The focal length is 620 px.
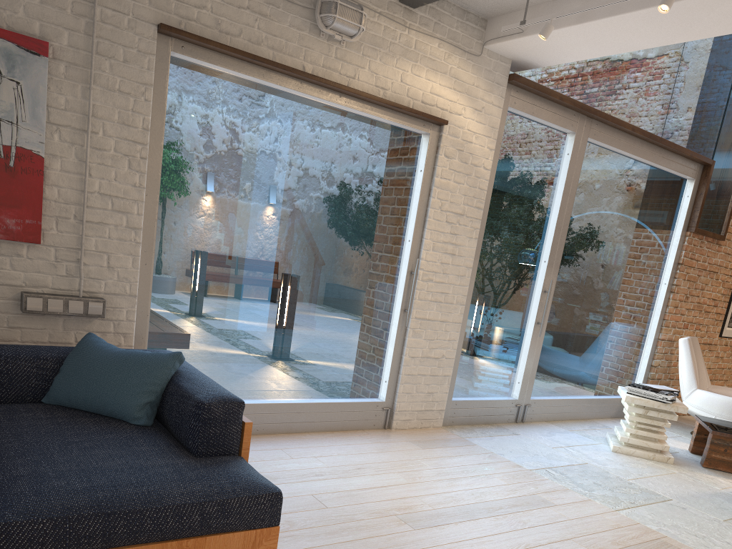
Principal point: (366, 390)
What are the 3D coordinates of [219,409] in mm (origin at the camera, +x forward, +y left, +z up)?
(2636, 618, -82)

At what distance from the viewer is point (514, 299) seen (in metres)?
5.45

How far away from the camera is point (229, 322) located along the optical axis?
4.01m

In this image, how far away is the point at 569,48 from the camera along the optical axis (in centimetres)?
421

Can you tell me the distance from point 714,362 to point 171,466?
23.7 ft

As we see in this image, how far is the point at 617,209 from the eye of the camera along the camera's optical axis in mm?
5922

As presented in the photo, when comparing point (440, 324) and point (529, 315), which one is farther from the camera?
point (529, 315)

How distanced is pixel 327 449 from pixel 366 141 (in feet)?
6.91

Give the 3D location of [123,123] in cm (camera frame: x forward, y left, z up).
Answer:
(327, 127, 140)

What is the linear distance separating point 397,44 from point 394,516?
3.01 meters

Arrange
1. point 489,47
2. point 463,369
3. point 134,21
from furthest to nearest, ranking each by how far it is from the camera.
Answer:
point 463,369 → point 489,47 → point 134,21

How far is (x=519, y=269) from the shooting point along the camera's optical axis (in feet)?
17.7

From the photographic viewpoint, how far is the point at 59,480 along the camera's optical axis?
214cm

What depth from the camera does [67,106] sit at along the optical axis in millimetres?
3114

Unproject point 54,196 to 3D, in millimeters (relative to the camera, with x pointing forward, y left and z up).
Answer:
(3187, 1592, 994)

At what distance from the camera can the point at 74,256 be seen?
10.9 feet

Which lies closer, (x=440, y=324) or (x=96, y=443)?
(x=96, y=443)

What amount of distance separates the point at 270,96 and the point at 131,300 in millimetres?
1494

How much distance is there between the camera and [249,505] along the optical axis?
7.70ft

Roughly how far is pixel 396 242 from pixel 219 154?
144cm

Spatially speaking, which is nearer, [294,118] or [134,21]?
[134,21]

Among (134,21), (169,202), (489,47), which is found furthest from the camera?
(489,47)

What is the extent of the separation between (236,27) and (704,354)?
6.37 metres
